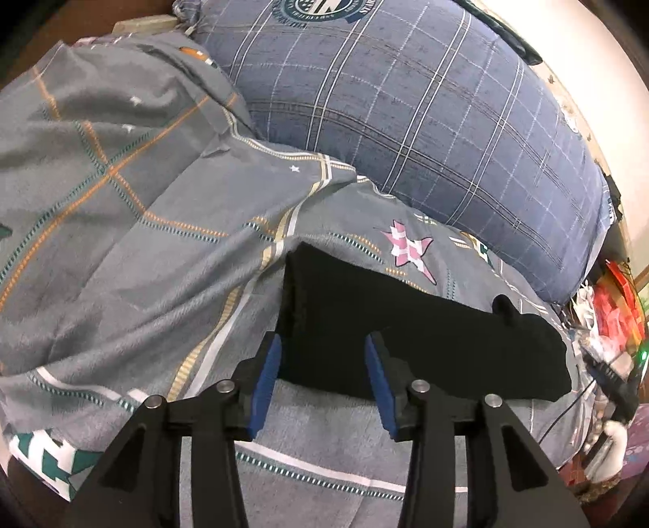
Between the grey patterned bedspread at pixel 134,260 and the spot at pixel 402,135, what's the distance?
~41.2 centimeters
Between the spot at pixel 440,344 and the spot at pixel 458,119, what's the distance?
~39.4 centimeters
Between the spot at pixel 250,312 and the spot at pixel 253,99, what's the distance?
~35.6 centimeters
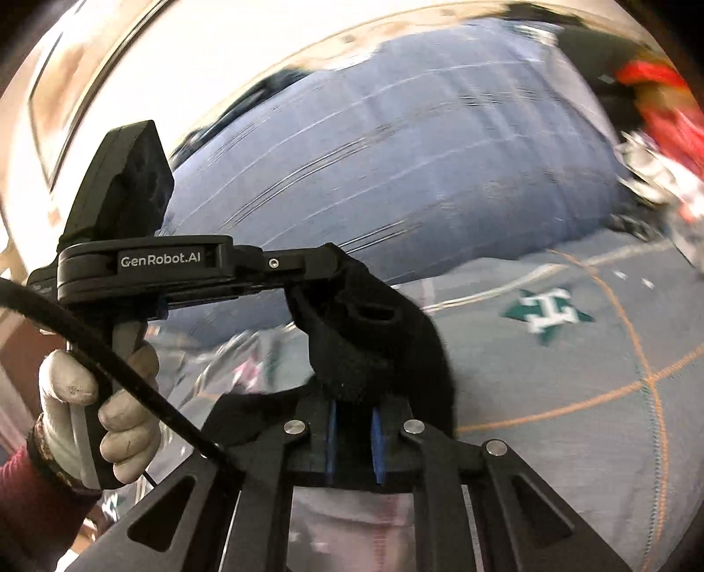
Between the grey bedspread at pixel 550,387 and the spot at pixel 408,195, what's the distance?
~34.1 centimeters
Between the spot at pixel 422,463 and the spot at pixel 399,107, what's the distance?
~47.9 centimeters
Between the spot at pixel 230,306 and the spot at pixel 439,185, what's the distance?
~48.8 centimeters
